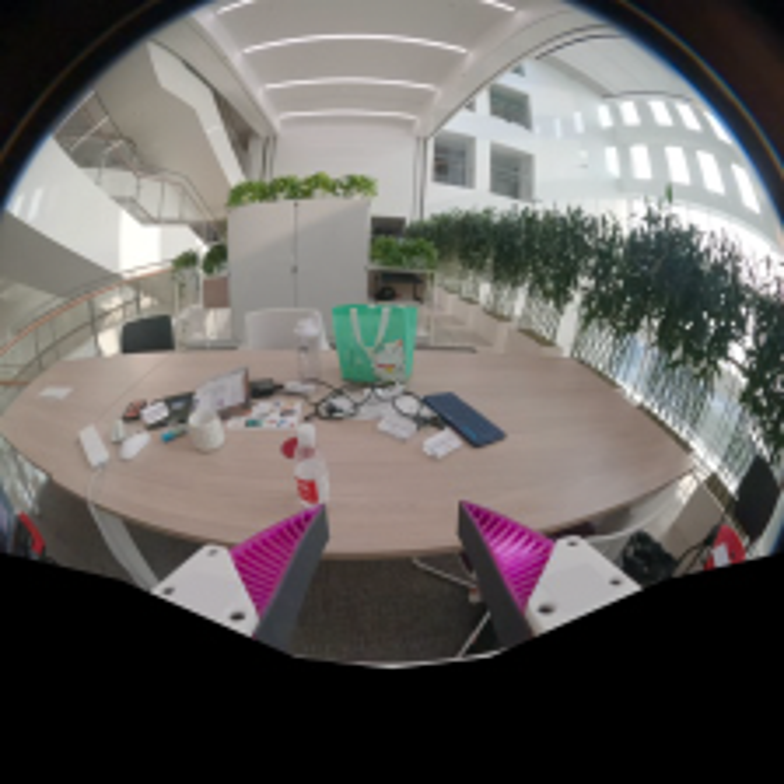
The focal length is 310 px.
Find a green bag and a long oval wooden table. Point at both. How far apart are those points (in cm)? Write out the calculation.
Green bag: pixel (376, 341), depth ≈ 95.4 cm
Long oval wooden table: pixel (526, 449), depth ≈ 74.2 cm
Gap across the image ≈ 51.0 cm
Depth gap = 95.4 - 74.2 = 21.2 cm
Total distance = sqrt(gap across the image^2 + depth gap^2) = sqrt(51.0^2 + 21.2^2) = 55.2 cm
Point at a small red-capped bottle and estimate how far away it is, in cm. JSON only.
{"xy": [309, 460], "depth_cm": 49.2}
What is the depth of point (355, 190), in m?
2.638
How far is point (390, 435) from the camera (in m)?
0.770
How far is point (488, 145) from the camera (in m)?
4.750
